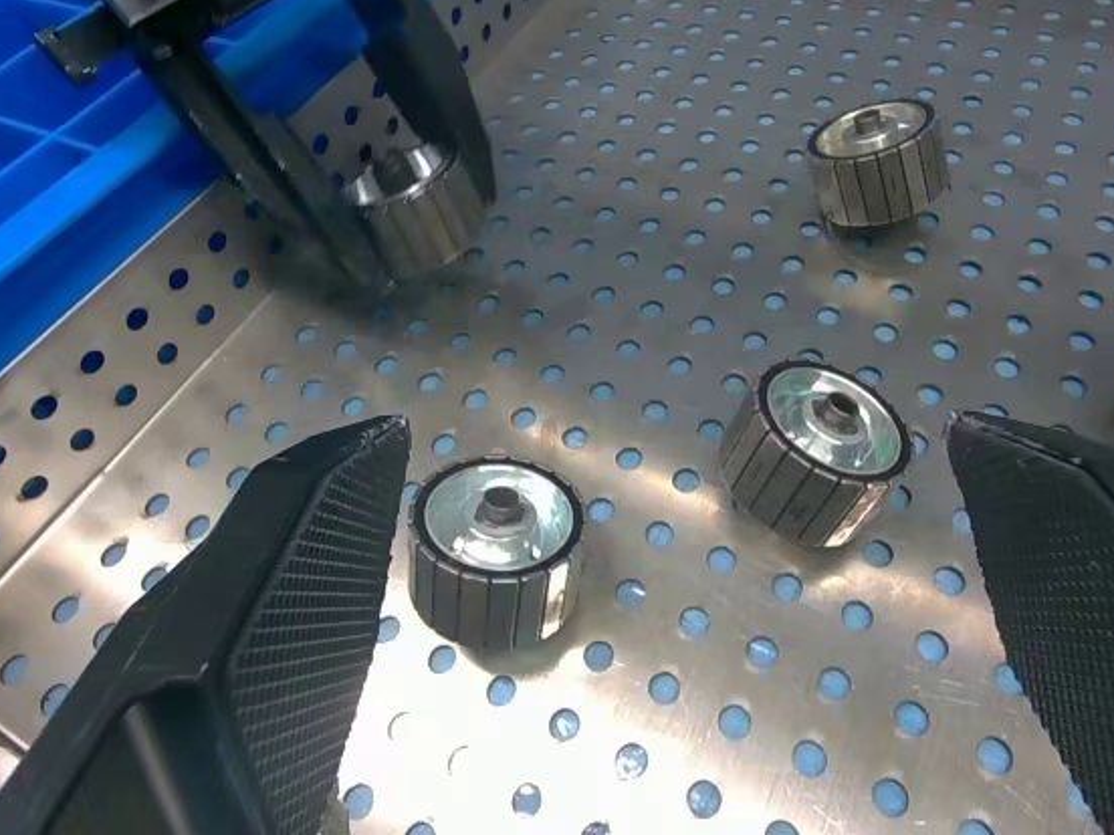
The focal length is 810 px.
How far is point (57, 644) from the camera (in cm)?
20.0
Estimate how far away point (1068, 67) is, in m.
0.313
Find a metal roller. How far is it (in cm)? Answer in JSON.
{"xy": [814, 450], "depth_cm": 17.7}
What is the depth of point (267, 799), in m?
0.063
